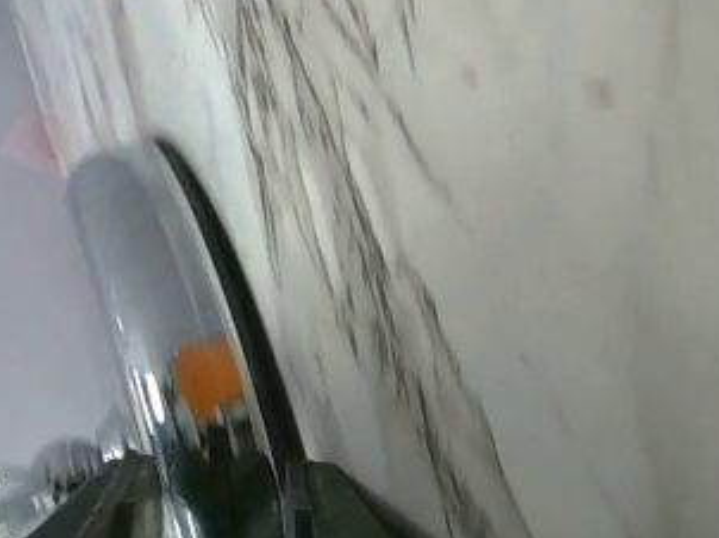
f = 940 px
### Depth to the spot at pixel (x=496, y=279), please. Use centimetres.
I'd estimate 8.1 centimeters.

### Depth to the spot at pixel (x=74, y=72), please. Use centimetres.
I'd estimate 31.8 centimeters.

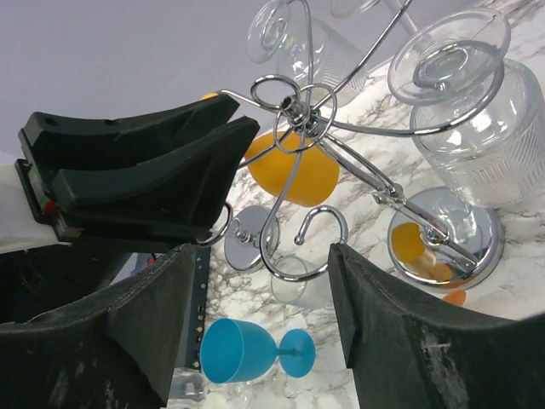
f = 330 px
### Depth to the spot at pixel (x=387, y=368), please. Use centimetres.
I'd estimate 7.6 centimeters.

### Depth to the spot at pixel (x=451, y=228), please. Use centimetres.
I'd estimate 44.8 centimeters.

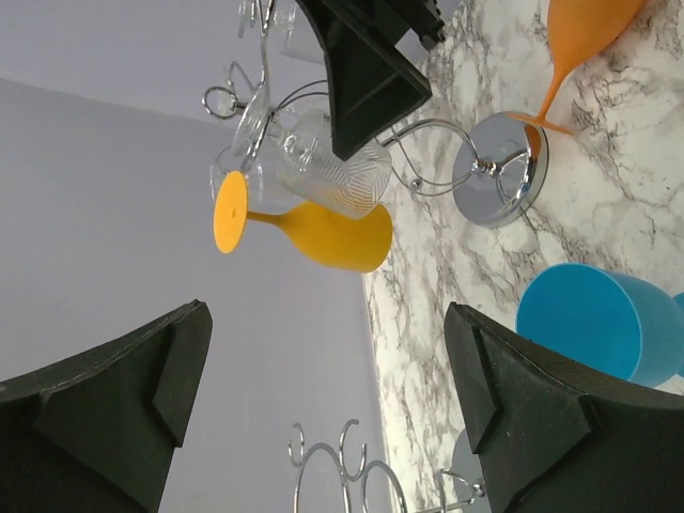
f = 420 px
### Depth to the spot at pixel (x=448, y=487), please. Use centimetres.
I'd estimate 57.8 centimeters.

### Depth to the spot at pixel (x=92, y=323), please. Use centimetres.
I'd estimate 62.4 centimeters.

